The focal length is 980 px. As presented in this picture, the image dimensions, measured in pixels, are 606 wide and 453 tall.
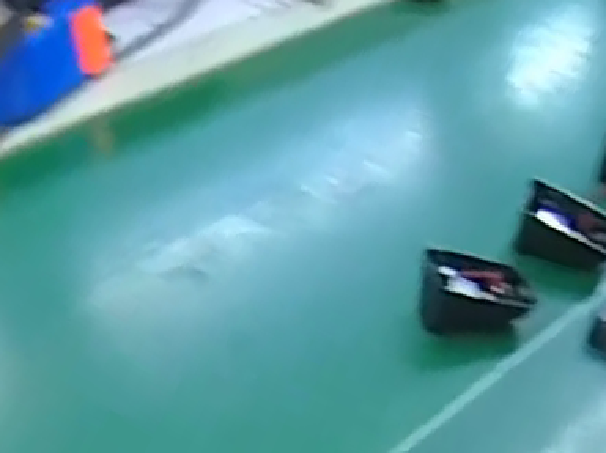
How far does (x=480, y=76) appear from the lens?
3.735 ft

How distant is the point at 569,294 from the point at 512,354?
8.7cm

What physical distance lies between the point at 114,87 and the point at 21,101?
0.274 feet

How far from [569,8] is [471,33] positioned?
5.50 inches

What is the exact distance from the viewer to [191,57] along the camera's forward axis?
0.910 meters

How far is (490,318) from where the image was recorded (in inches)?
23.43

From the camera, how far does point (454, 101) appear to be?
1119 mm

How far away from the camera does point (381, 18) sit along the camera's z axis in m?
0.949

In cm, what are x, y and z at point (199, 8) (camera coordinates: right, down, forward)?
(-10.4, -21.8, 96.5)

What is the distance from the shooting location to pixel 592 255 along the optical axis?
656 millimetres

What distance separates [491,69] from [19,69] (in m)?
0.566

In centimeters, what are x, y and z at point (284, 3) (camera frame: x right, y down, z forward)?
(-2.0, -23.3, 101.4)

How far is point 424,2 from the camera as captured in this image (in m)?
1.032

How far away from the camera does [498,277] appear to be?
0.614 meters

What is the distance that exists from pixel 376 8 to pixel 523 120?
313 millimetres

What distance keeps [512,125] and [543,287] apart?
54.4cm

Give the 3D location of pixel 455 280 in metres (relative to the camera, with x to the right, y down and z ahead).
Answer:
(0.090, 0.032, 0.593)

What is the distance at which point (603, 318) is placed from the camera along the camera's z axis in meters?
0.589
